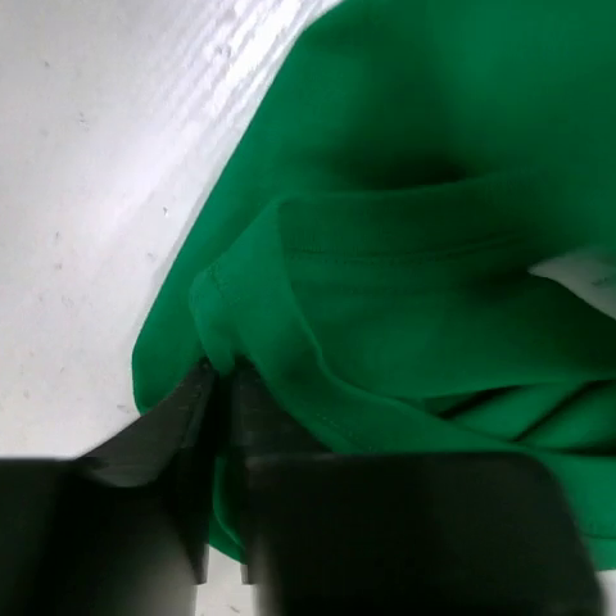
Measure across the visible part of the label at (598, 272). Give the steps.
True size ≈ 1.3 cm
Edge pixels: (584, 301), (608, 256)
Apparent size = √((608 - 584)² + (301 - 256)²) = 51 px
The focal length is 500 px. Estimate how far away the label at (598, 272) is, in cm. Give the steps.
Depth = focal length × true size / apparent size = 500 × 1.3 / 51 = 12.7 cm
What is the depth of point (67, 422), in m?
0.17
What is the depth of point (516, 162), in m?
0.13
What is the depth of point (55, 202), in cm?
15.3
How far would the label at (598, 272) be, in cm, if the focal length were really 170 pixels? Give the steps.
Depth = focal length × true size / apparent size = 170 × 1.3 / 51 = 4.3 cm
